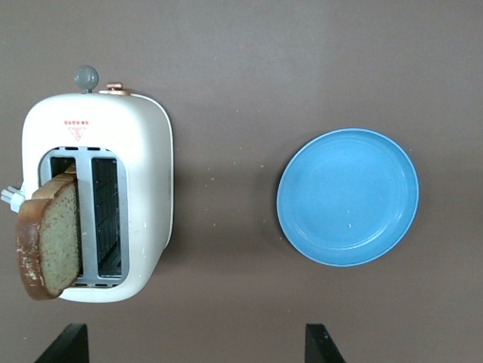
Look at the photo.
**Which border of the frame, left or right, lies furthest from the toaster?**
Right.

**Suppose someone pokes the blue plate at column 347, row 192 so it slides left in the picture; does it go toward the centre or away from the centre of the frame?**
Toward the centre.

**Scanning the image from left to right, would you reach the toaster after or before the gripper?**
Before.

